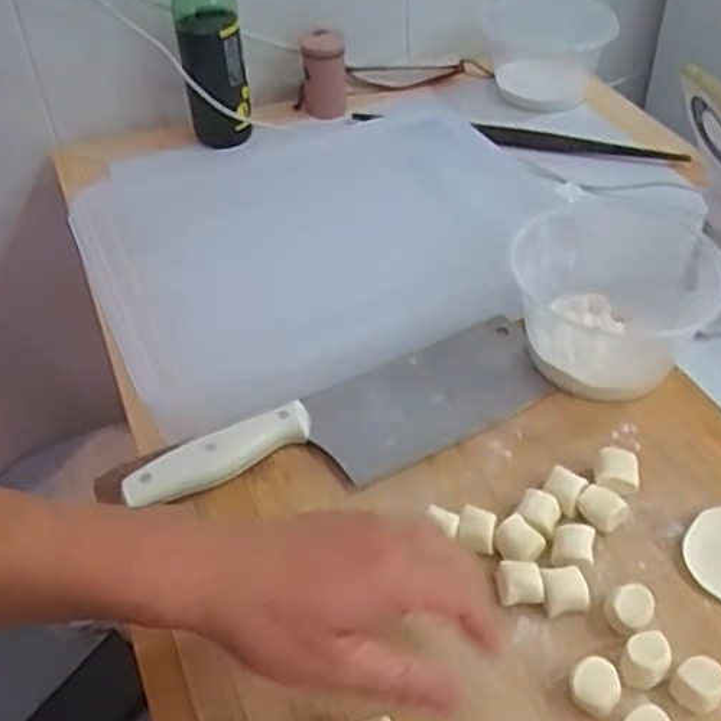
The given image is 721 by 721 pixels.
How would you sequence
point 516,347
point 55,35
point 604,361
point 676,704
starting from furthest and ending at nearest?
point 55,35 > point 516,347 > point 604,361 > point 676,704

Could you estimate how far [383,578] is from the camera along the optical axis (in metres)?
0.350

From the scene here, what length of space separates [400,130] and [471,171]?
0.085 metres

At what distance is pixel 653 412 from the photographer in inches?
21.60

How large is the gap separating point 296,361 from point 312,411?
36.5 cm

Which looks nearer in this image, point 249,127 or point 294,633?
point 294,633

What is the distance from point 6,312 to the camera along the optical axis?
36.16 inches

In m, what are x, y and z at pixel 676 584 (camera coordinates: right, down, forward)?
(0.175, 0.124, 0.464)

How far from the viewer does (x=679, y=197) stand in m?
0.726

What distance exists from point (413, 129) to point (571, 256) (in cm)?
24.5

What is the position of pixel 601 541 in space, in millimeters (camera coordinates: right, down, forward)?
(139, 103, 481)

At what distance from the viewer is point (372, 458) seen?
523mm

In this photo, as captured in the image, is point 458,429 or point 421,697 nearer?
point 421,697

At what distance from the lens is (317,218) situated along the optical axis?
834 millimetres

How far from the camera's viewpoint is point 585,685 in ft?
1.358

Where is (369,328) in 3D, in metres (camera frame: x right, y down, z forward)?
(0.010, -0.035, 0.898)

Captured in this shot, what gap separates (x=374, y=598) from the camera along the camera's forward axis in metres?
0.347

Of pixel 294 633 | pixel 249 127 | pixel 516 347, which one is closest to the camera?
pixel 294 633

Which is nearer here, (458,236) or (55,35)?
(55,35)

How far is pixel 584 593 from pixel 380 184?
1.556 feet

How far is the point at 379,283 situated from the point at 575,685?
1.718 feet

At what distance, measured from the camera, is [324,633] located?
0.346 m

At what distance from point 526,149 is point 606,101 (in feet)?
0.530
